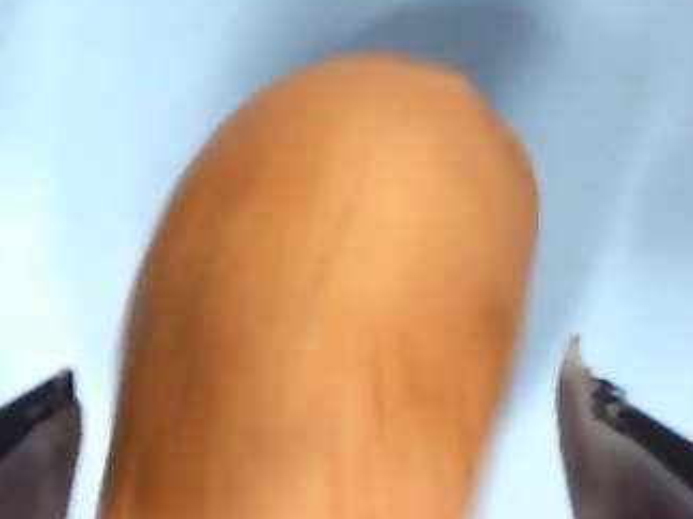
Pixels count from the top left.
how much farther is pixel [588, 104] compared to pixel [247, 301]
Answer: 0.043 m
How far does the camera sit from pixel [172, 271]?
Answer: 0.118 m
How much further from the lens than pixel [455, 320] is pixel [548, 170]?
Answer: 0.047 m
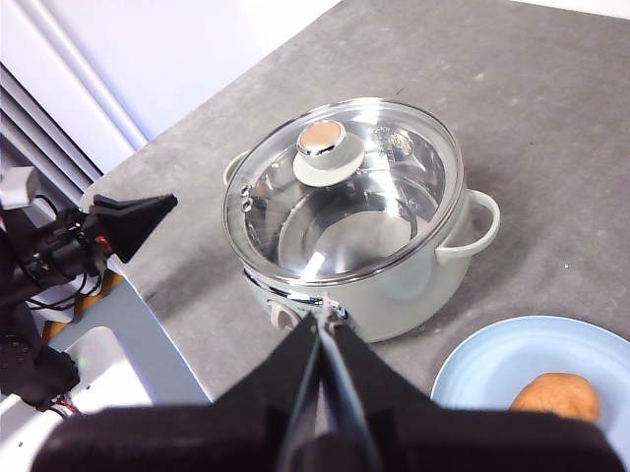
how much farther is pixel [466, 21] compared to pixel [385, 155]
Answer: 0.265 m
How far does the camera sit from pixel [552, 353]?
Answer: 0.400 m
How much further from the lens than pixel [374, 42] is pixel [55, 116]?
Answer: 0.421 m
